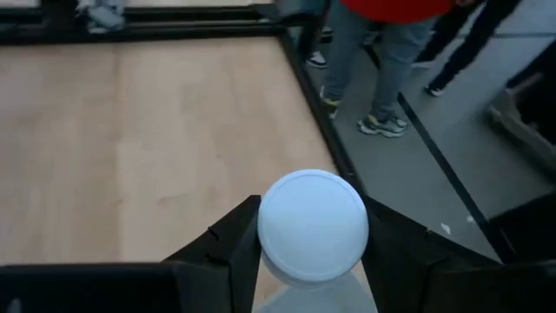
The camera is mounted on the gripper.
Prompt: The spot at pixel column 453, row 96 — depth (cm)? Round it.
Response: It's about 185 cm away.

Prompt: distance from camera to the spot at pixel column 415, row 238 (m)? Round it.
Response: I'd estimate 0.07 m.

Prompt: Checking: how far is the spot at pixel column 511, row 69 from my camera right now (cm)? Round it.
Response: Estimated at 214 cm.

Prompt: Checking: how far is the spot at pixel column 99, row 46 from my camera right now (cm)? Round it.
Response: It's 47 cm away.

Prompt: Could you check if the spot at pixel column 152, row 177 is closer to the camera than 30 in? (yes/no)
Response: Yes

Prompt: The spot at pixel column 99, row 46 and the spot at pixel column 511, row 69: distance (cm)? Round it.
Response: Estimated: 272 cm.

